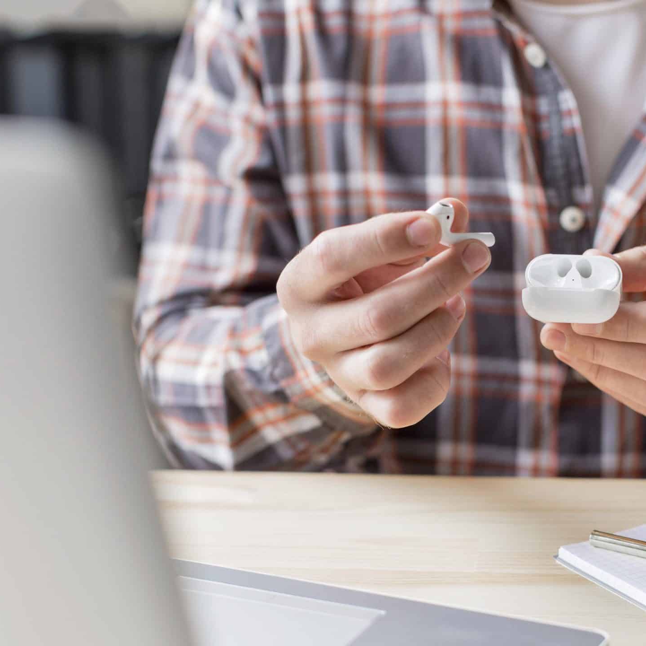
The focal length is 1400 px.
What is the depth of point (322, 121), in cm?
112.7
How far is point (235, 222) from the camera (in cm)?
112.0
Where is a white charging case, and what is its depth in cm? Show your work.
Pixel: (571, 289)
Edges: (521, 293), (620, 287)
Span in the image = sqrt((620 - 521)**2 + (293 - 287)**2) = 99 px
True span ~ 5.6 cm
Distance = focal length * true span / span in the image = 1400 * 5.6 / 99 = 79.2 cm
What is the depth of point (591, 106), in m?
1.106
